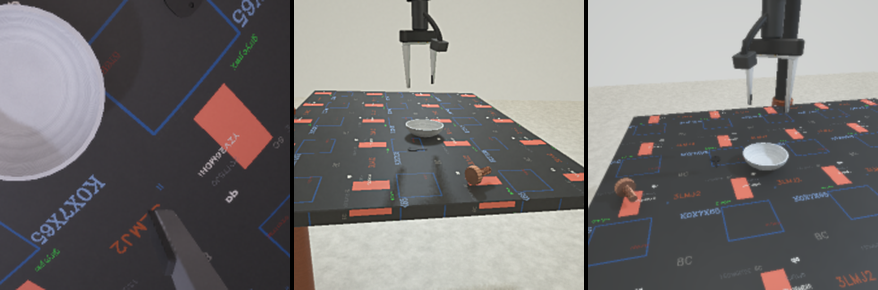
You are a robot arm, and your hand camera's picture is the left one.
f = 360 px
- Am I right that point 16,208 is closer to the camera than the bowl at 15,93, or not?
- no
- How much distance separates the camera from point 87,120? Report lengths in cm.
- approximately 22.6cm
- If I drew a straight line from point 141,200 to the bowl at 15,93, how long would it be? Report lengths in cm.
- approximately 12.7cm
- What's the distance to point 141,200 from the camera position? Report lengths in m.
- approximately 0.283m
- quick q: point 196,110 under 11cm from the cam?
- no
